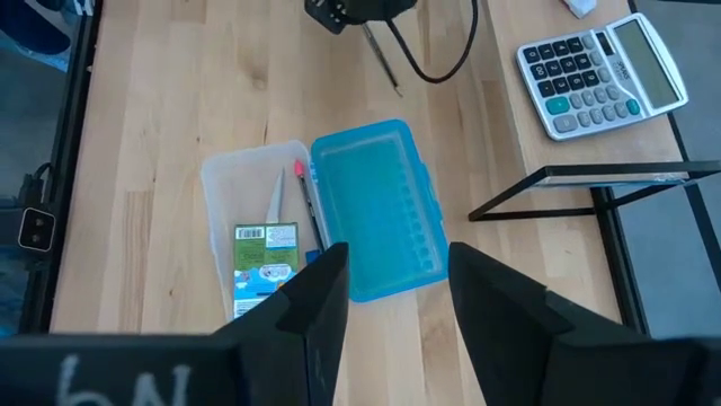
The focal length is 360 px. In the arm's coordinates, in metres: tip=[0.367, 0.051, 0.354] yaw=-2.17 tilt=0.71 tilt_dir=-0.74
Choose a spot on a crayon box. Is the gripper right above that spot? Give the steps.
Crayon box: at (261, 268)
Going straight down, the gripper lands at: (331, 315)
Error right in the image: about -0.082 m
Error up in the image: about 0.047 m
Image right, in the arm's axes = (cos(yaw), sin(yaw)) = (cos(-2.17), sin(-2.17)) = (-0.564, -0.826)
Image up, in the arm's axes = (-sin(yaw), cos(yaw)) = (0.826, -0.564)
Move = error right * image right + error up * image up = -0.082 * (-0.564, -0.826) + 0.047 * (0.826, -0.564) = (0.085, 0.041) m
Goal = tip + move = (0.367, 0.051) + (0.085, 0.041) = (0.452, 0.092) m
Length of the move = sqrt(0.085^2 + 0.041^2) = 0.094 m
Lined up (within 0.02 m)? 0.094 >= 0.02, so no
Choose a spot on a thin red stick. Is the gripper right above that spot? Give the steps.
Thin red stick: at (306, 209)
Going straight down, the gripper lands at: (331, 315)
Error right in the image: about -0.036 m
Error up in the image: about 0.132 m
Image right, in the arm's axes = (cos(yaw), sin(yaw)) = (cos(-2.17), sin(-2.17)) = (-0.564, -0.826)
Image up, in the arm's axes = (-sin(yaw), cos(yaw)) = (0.826, -0.564)
Move = error right * image right + error up * image up = -0.036 * (-0.564, -0.826) + 0.132 * (0.826, -0.564) = (0.129, -0.045) m
Goal = tip + move = (0.367, 0.051) + (0.129, -0.045) = (0.496, 0.006) m
Length of the move = sqrt(0.129^2 + (-0.045)^2) = 0.137 m
Lined up (within 0.02 m)? 0.137 >= 0.02, so no
